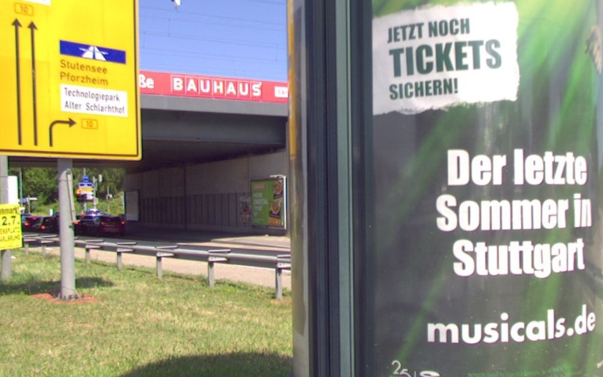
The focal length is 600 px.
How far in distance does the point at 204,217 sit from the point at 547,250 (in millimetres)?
39704

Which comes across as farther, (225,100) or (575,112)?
(225,100)

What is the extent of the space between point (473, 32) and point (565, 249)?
829 millimetres

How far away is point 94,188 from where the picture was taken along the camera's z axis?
77.8 m

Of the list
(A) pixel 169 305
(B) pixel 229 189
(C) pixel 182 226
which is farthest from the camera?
(C) pixel 182 226

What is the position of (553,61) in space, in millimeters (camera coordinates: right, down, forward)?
(909, -445, 2136)

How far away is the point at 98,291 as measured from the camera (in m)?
11.0

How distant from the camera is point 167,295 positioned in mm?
10353

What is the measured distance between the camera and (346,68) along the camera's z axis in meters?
2.31

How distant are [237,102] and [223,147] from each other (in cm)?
358

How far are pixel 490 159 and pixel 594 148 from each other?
1.53 ft

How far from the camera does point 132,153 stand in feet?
35.9

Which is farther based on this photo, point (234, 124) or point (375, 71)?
point (234, 124)

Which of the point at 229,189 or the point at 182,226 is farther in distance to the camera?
the point at 182,226

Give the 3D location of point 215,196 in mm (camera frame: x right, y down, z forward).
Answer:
(-5564, 556, 39640)

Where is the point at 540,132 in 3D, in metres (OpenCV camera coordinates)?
(0.87, -0.20, 2.14)

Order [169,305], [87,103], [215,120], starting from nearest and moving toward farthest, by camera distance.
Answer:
[169,305] < [87,103] < [215,120]

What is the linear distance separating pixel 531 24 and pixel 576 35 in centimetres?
20

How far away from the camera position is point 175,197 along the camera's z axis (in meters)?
45.7

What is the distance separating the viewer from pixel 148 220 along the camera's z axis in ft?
166

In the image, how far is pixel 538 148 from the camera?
7.01ft

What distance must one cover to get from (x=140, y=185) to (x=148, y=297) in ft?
144

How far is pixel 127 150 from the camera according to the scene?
1089cm
